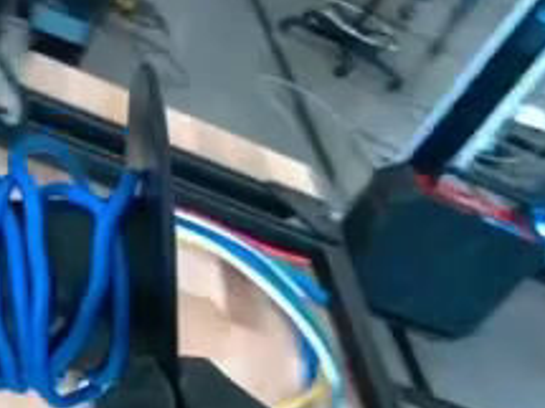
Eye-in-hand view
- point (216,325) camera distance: 57 centimeters.
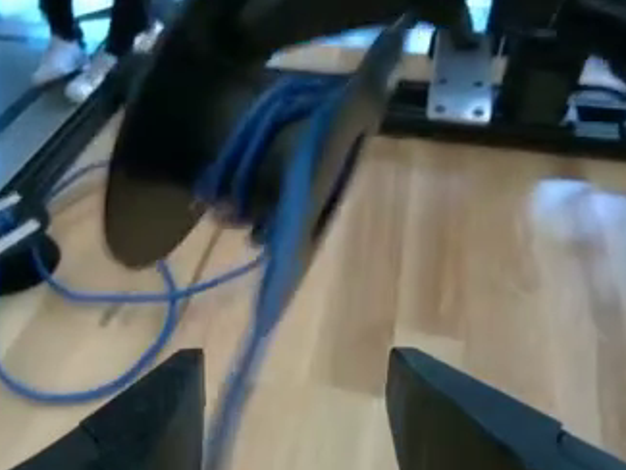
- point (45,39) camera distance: 310 centimeters.
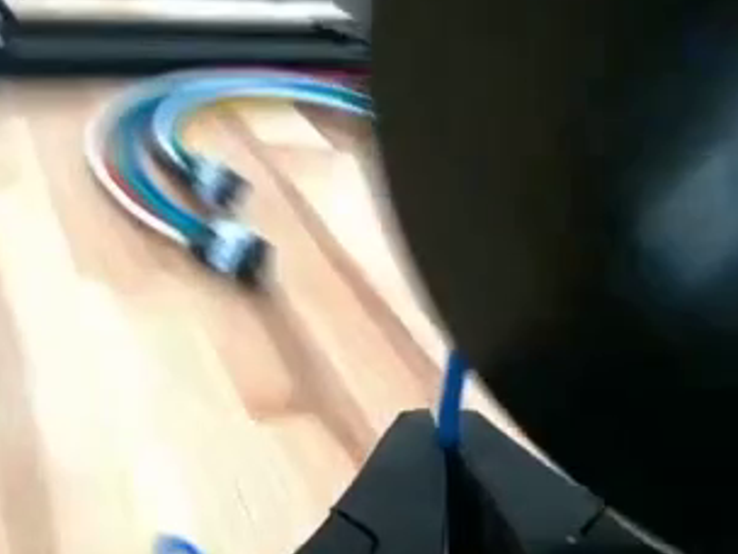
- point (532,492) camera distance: 8 centimeters.
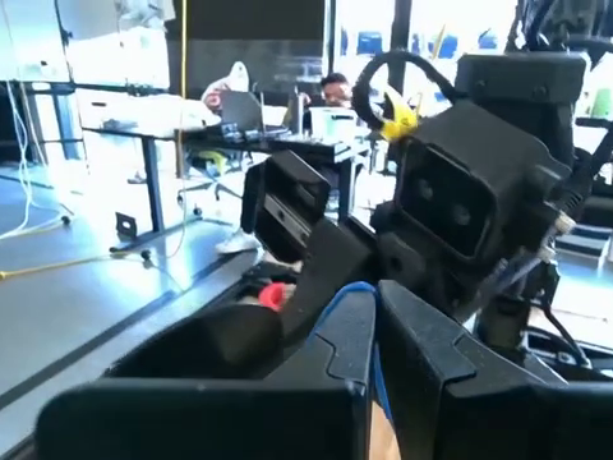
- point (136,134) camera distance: 249 centimeters.
